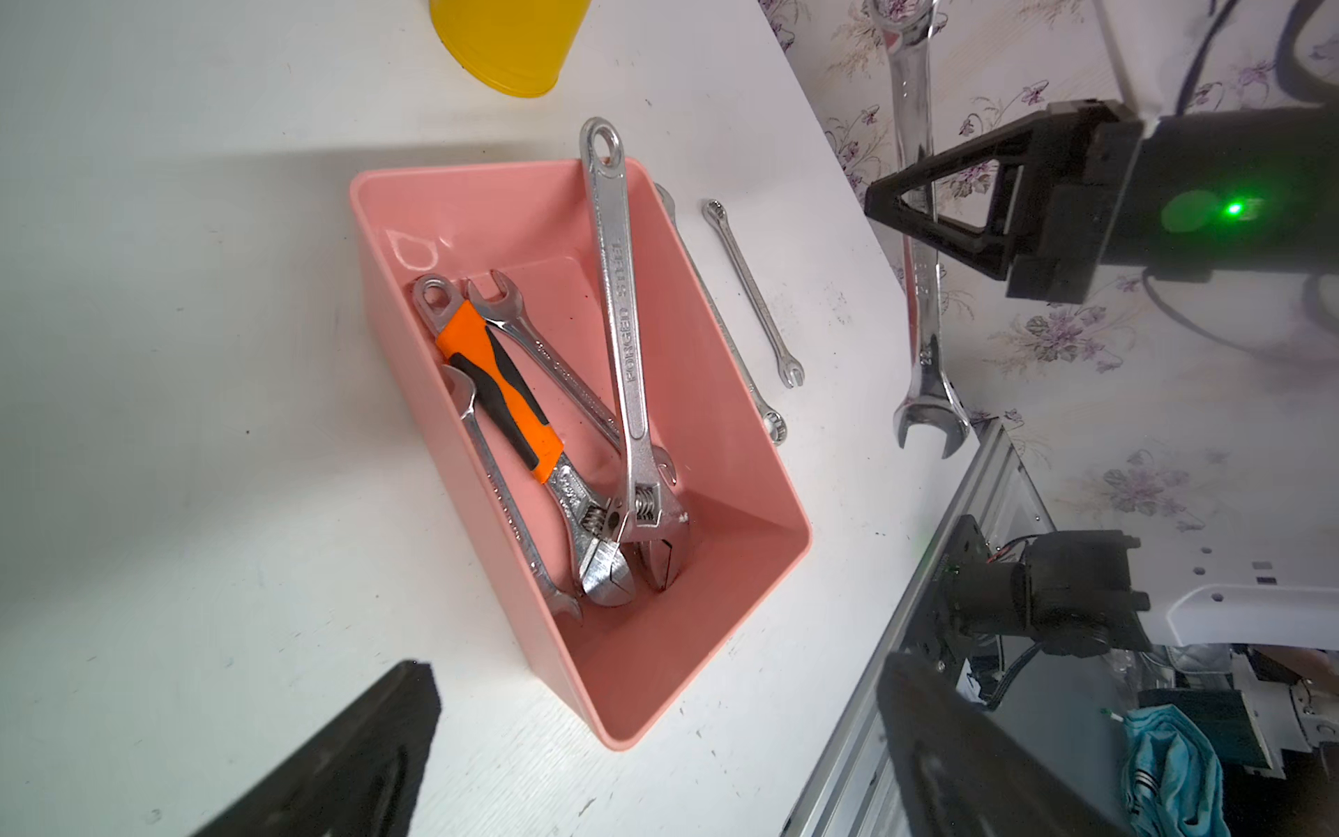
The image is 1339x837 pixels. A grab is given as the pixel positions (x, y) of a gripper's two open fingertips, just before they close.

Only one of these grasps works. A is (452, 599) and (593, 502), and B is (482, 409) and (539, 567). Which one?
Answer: A

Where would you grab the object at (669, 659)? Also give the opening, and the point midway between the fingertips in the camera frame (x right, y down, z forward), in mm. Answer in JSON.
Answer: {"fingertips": [[428, 525], [577, 457]], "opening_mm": 88, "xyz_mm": [-84, 39, 260]}

